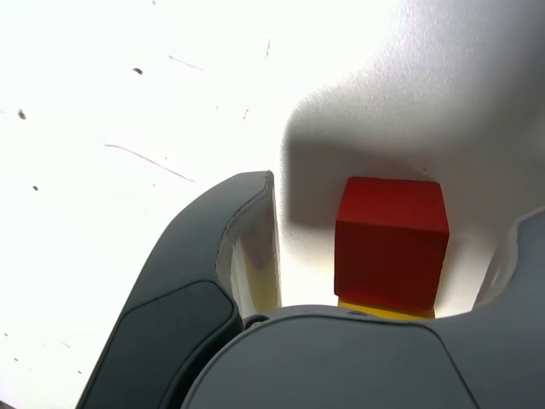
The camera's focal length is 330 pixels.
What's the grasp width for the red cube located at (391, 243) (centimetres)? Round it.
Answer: Edge to edge, the red cube located at (391, 243) spans 4 centimetres.
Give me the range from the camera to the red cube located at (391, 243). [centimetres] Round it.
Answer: The distance between the lens and the red cube located at (391, 243) is 12 centimetres.
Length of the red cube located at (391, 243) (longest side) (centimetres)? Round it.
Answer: The length of the red cube located at (391, 243) is about 6 centimetres.
